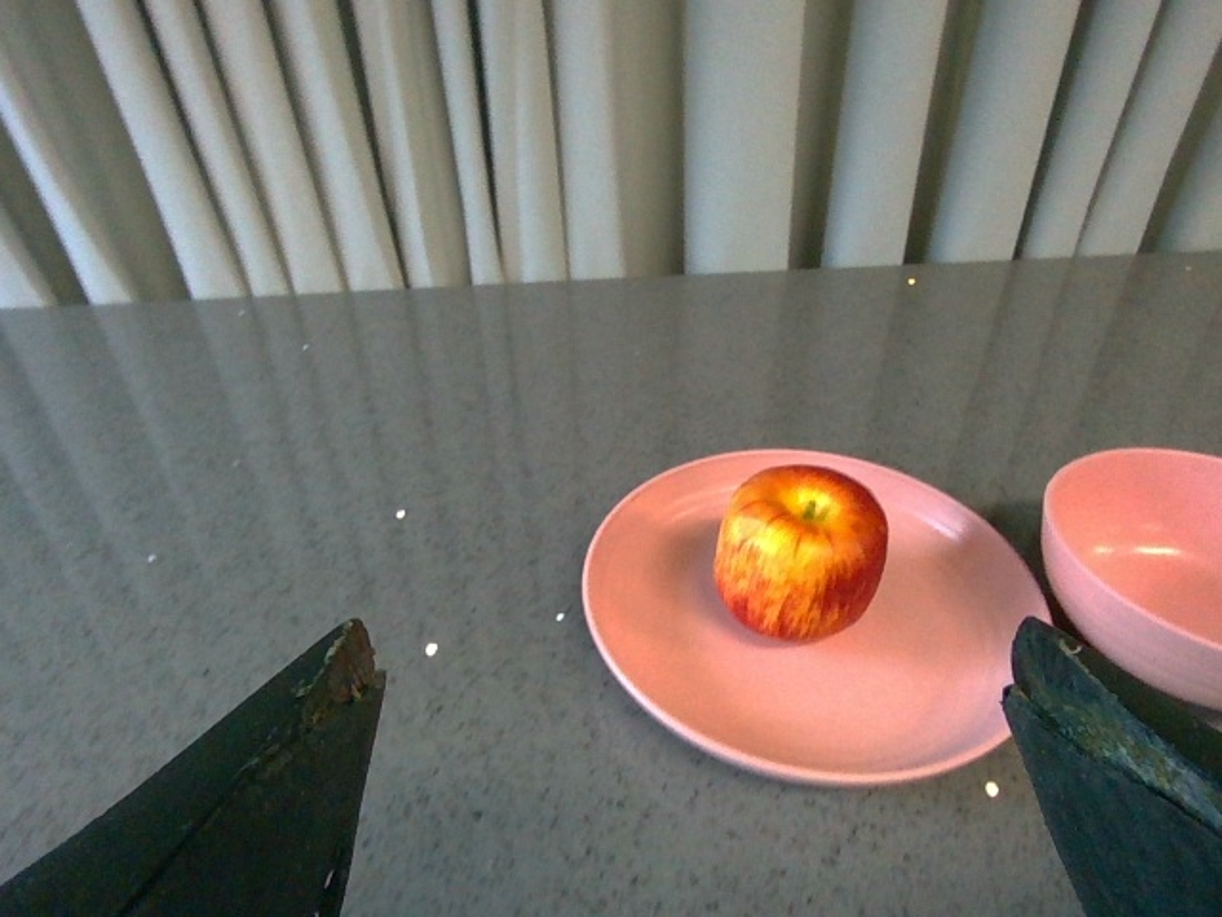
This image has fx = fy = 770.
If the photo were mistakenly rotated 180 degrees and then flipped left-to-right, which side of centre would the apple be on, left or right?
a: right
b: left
a
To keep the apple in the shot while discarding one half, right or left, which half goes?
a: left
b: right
a
